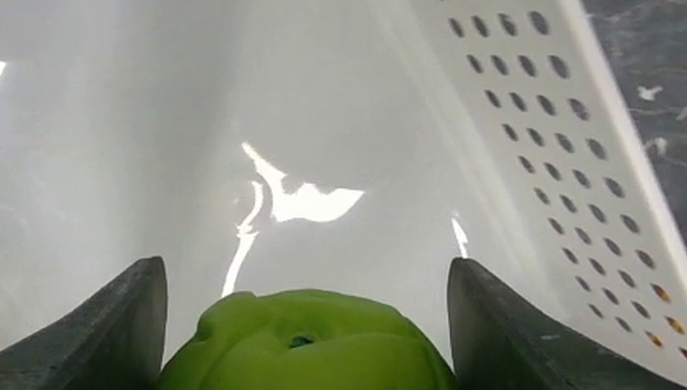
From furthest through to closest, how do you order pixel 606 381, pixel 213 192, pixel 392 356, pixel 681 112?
pixel 681 112
pixel 213 192
pixel 392 356
pixel 606 381

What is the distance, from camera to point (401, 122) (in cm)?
27.0

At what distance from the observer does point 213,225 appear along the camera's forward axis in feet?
0.836

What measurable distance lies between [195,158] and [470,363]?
14.8cm

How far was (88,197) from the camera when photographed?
23.9 centimetres

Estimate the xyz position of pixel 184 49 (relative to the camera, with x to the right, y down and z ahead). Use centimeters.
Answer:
(-5.5, -5.0, 23.8)

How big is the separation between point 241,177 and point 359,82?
0.056m

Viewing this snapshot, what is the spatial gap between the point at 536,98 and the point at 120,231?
14.9 cm

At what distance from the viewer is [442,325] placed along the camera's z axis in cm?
29.4

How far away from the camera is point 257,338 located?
0.402 feet

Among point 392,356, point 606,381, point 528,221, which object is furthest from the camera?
point 528,221

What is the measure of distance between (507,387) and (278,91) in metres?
0.168

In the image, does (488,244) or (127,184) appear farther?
(488,244)

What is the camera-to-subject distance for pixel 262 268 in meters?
0.264

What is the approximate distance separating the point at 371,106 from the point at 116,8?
97 millimetres

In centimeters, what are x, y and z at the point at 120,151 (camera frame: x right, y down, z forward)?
(-7.7, -1.5, 23.9)

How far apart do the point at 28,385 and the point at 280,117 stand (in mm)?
180

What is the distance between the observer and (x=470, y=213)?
28.7 centimetres

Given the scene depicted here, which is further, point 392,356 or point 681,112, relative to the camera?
point 681,112

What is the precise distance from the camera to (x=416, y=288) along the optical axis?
0.287m

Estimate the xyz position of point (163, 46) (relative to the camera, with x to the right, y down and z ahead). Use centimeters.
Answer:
(-6.1, -5.0, 23.5)

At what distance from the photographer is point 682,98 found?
1.025 feet

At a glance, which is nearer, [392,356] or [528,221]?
[392,356]
